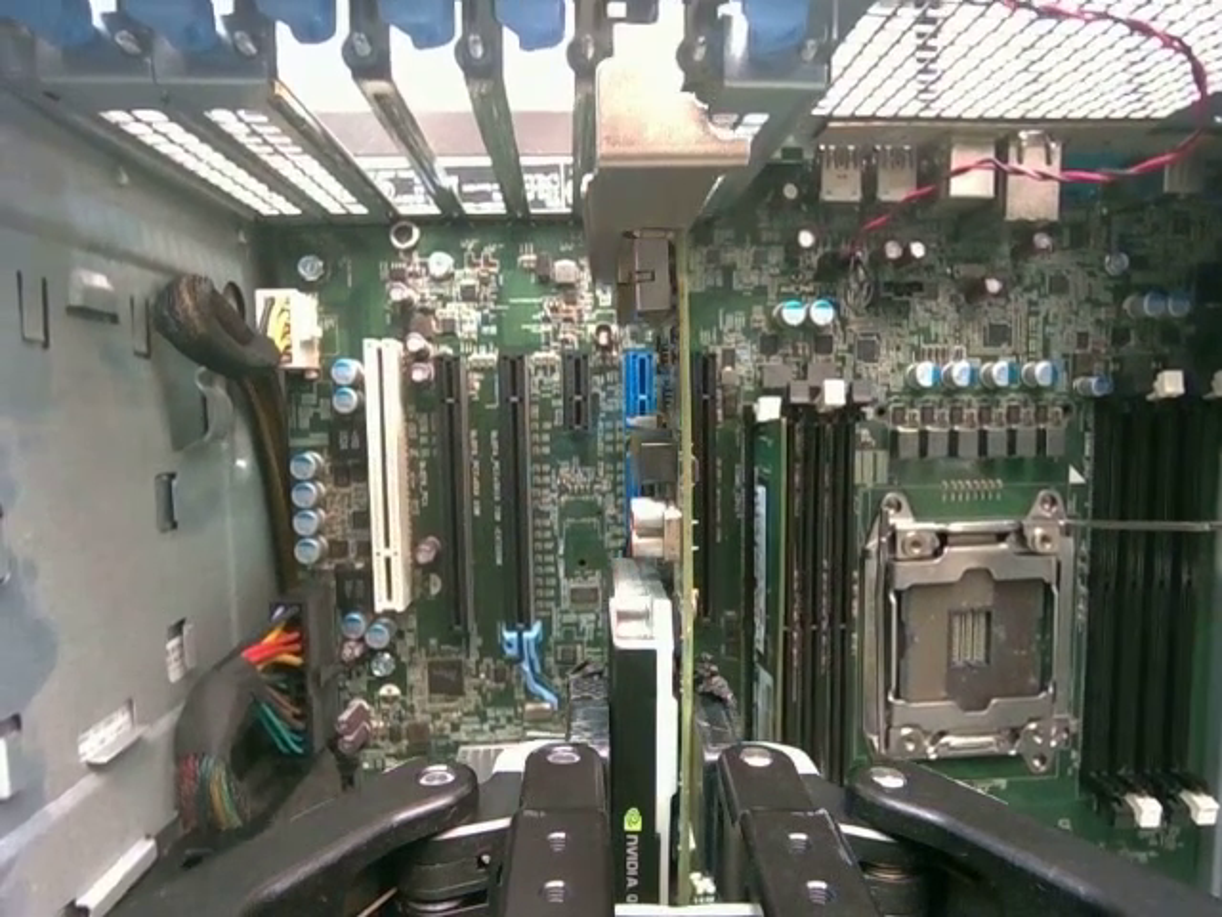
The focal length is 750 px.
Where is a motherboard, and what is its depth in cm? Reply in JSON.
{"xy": [919, 402], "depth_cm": 25.6}
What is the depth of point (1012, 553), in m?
0.257
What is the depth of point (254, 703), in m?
0.205
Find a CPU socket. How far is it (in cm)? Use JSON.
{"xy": [965, 600], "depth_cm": 26.0}
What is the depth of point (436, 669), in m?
0.254
